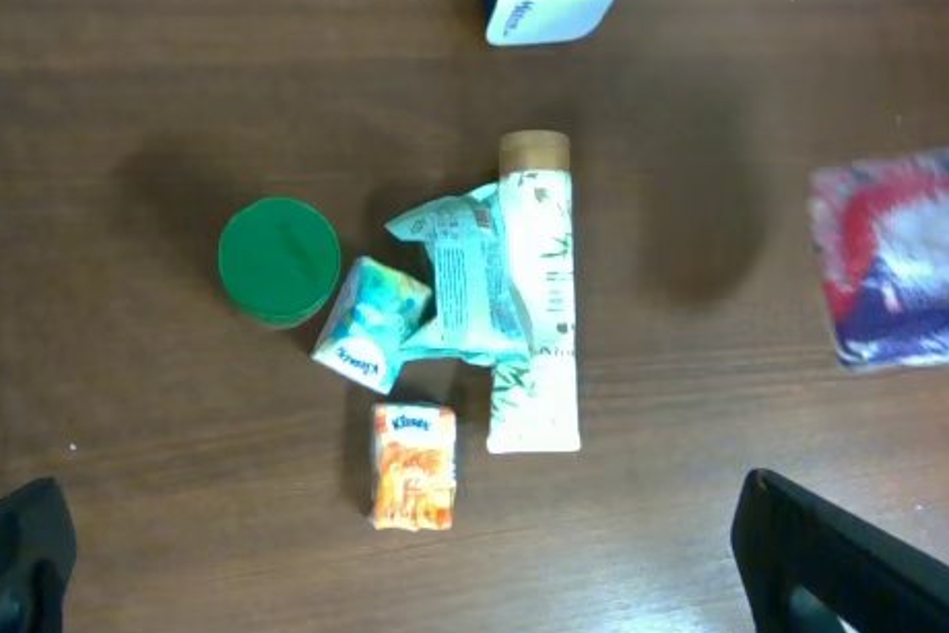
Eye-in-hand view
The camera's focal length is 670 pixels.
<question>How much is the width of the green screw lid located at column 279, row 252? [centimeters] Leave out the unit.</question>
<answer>6.4</answer>
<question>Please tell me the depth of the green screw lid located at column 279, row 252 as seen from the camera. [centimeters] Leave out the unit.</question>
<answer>36.2</answer>
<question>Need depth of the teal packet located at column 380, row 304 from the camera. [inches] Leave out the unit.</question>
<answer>16.5</answer>
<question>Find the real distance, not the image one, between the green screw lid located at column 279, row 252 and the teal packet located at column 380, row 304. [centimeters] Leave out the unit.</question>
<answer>8.3</answer>
